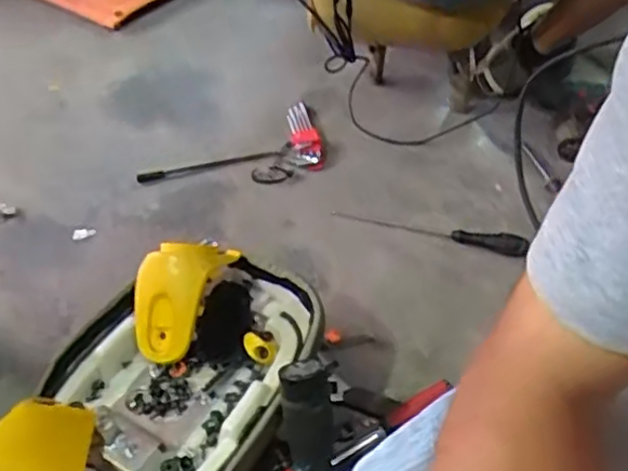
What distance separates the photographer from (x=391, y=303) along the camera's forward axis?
3.316 feet

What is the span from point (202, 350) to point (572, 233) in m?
0.628

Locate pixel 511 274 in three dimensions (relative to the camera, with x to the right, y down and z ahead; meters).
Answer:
(0.284, 0.057, 1.009)

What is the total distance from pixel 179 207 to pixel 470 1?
0.586 metres

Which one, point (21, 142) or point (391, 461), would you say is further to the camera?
point (21, 142)

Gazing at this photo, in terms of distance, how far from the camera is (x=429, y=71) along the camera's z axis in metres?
1.385

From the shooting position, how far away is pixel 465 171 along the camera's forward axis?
1192mm

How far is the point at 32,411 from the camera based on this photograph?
0.705m

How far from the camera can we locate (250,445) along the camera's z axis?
74.0cm

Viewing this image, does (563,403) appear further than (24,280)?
No

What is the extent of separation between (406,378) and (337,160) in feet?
1.563

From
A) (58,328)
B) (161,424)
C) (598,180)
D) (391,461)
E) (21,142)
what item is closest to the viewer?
(598,180)

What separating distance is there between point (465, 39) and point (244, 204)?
0.458m

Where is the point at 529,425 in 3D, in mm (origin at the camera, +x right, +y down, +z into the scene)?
(93, 82, 303)

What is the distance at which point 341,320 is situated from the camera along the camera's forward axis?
0.992 metres

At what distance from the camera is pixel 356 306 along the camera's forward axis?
1.010 m

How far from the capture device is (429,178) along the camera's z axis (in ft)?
3.900

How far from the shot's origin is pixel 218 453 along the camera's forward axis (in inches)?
29.86

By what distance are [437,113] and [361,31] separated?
0.748 feet

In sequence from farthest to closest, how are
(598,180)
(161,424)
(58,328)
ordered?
(58,328) → (161,424) → (598,180)

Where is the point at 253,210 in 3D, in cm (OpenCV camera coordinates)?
(-9.9, -4.2, 115.2)

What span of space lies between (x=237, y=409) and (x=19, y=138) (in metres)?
0.619

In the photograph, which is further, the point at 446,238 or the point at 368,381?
the point at 446,238
